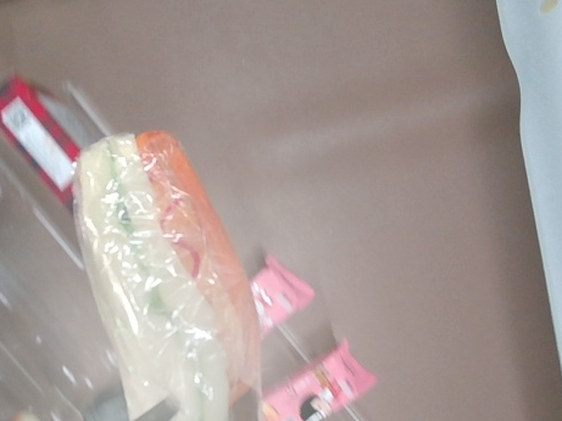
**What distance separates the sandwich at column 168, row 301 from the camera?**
The distance between the lens and the sandwich at column 168, row 301 is 138 millimeters.

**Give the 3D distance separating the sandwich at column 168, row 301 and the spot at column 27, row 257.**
Going straight from the sandwich at column 168, row 301 to the spot at column 27, row 257 covers 388 millimeters.

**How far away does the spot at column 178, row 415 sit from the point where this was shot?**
The camera's distance to the spot at column 178, row 415 comes out to 123 millimeters.

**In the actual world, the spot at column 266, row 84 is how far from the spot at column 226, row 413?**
The distance of the spot at column 266, row 84 from the spot at column 226, row 413 is about 414 millimeters.

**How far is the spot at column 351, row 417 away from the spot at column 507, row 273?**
The real-world distance between the spot at column 351, row 417 and the spot at column 507, row 273 is approximately 239 millimeters.

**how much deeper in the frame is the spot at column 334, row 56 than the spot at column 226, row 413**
The spot at column 334, row 56 is more remote from the camera than the spot at column 226, row 413 by 378 millimeters.

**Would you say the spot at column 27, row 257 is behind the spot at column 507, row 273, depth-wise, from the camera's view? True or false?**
false

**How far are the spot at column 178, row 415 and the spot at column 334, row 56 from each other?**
The real-world distance between the spot at column 178, row 415 and the spot at column 334, row 56 is approximately 448 millimeters.

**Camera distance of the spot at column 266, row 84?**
The range from the camera to the spot at column 266, row 84 is 497 millimeters.

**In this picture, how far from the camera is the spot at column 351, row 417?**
The spot at column 351, row 417 appears at a camera distance of 518 millimeters.

